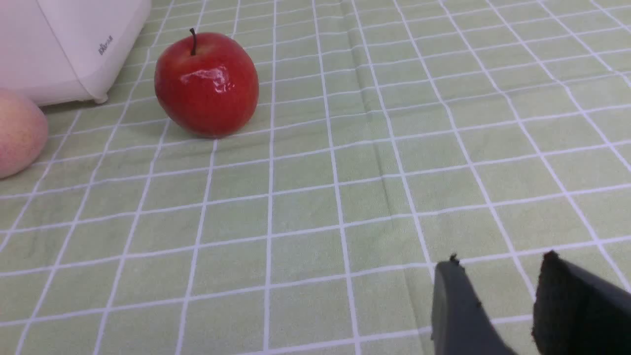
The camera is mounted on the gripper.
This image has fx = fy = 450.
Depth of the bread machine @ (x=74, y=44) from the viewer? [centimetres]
38.1 cm.
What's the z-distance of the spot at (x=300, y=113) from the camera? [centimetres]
38.4 cm.
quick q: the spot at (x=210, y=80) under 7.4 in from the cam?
No.
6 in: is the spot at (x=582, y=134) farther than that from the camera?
Yes.
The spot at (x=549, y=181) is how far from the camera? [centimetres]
28.7 cm.
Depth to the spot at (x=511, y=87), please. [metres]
0.367 m.
